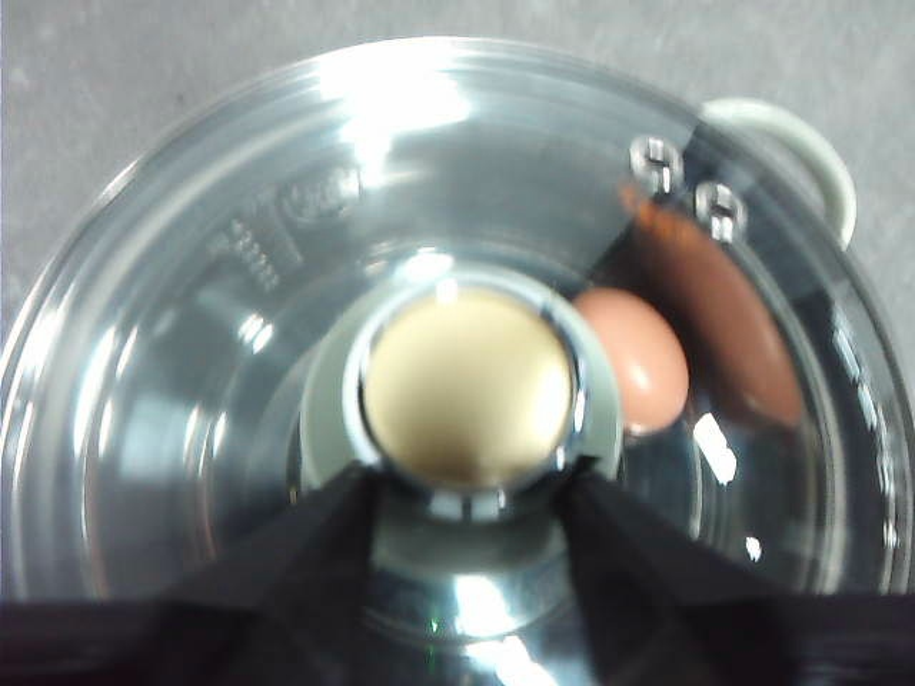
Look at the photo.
**By how much should the gripper move forward to bring its tips level with the brown egg, in centimetres?**
Roughly 9.2 centimeters

**So is the brown egg left of the fingers, or right of them?**
Right

